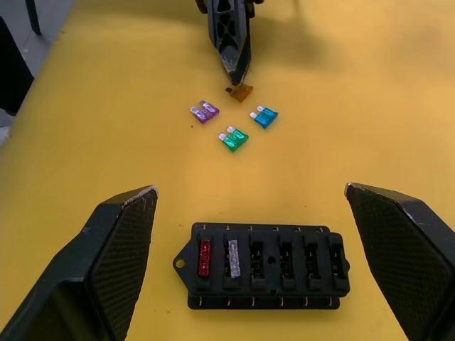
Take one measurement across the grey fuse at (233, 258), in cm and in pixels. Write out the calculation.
Actual size ≈ 1.9 cm
Endpoints: (232, 240), (235, 277)
Size in pixels = √((235 - 232)² + (277 - 240)²) = 37 px
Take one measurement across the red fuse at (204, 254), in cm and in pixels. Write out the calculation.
Actual size ≈ 1.8 cm
Endpoints: (203, 276), (205, 240)
Size in pixels = √((205 - 203)² + (276 - 240)²) = 36 px
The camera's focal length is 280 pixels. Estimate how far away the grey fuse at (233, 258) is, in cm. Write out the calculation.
Distance = focal length × actual size / size in pixels = 280 × 1.9 / 37 = 14.4 cm
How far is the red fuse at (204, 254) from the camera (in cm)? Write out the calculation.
Distance = focal length × actual size / size in pixels = 280 × 1.8 / 36 = 14.0 cm
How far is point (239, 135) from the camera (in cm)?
21.4
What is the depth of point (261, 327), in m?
0.160
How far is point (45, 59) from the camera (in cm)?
23.1
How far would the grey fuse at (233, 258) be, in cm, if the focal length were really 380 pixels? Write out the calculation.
Distance = focal length × actual size / size in pixels = 380 × 1.9 / 37 = 19.5 cm
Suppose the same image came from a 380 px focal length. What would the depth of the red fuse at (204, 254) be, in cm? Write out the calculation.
Distance = focal length × actual size / size in pixels = 380 × 1.8 / 36 = 19.0 cm
